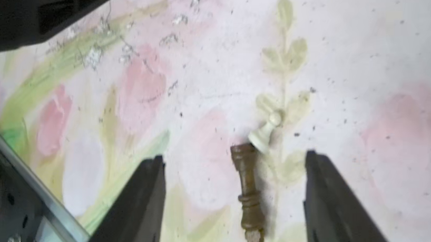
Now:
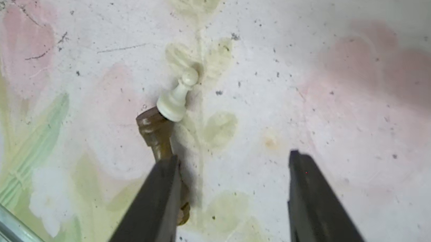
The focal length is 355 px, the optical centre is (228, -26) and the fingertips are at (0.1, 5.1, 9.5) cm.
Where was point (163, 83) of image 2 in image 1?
[251, 125]
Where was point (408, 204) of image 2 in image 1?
out of view
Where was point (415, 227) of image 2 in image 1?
out of view
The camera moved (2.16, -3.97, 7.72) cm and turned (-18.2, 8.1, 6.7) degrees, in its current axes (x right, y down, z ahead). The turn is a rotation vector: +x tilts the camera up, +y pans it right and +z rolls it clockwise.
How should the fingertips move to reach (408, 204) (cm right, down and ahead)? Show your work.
Same point in image 1: out of view, so can't triangulate
Depth by eye: about 14.3 cm
Right of the camera: about 7.3 cm
Down from the camera: about 8.7 cm
Offset = (right, down, depth) - fingertips = (7.3, 8.7, 14.3) - (0.1, 5.1, 9.5) = (7.2, 3.6, 4.8) cm
Between the fingers? no
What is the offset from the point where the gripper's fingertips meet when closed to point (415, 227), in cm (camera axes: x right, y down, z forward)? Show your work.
Same point in image 1: out of view, so can't triangulate
Depth by eye: about 14.2 cm
Right of the camera: about 7.5 cm
Down from the camera: about 9.5 cm
Offset = (right, down, depth) - fingertips = (7.5, 9.5, 14.2) - (0.1, 5.1, 9.5) = (7.4, 4.4, 4.7) cm
Between the fingers? no
